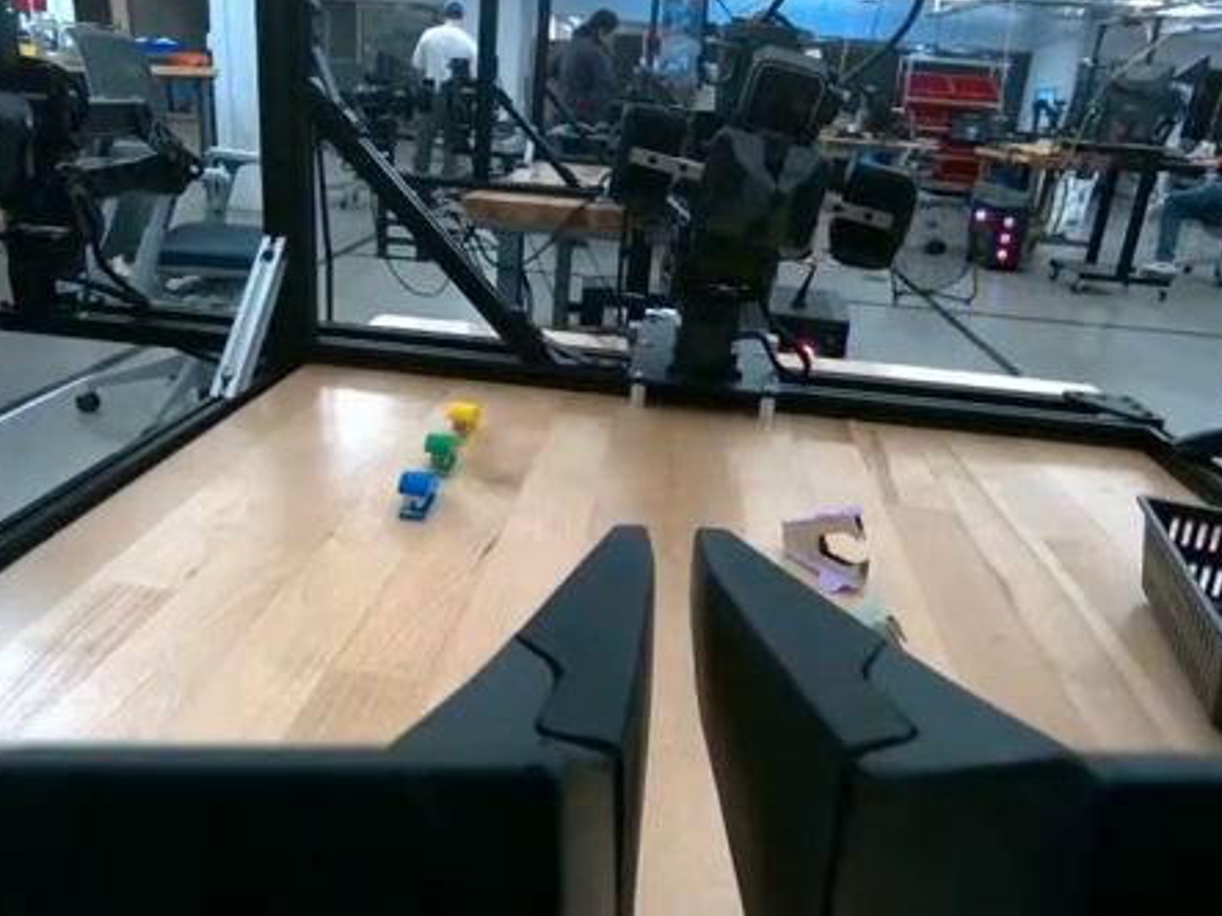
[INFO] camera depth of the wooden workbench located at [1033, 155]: 428.3 cm
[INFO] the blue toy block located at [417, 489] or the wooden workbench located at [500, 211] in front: the blue toy block
